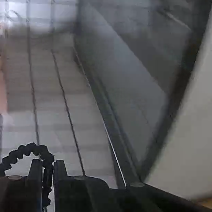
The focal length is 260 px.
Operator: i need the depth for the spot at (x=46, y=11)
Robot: approximately 47.7 cm
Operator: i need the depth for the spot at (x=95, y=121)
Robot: approximately 34.0 cm
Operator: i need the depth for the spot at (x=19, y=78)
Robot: approximately 38.5 cm
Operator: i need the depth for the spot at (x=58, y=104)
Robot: approximately 35.3 cm
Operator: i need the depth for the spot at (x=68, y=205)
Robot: approximately 9.5 cm
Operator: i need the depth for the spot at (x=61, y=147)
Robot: approximately 29.0 cm
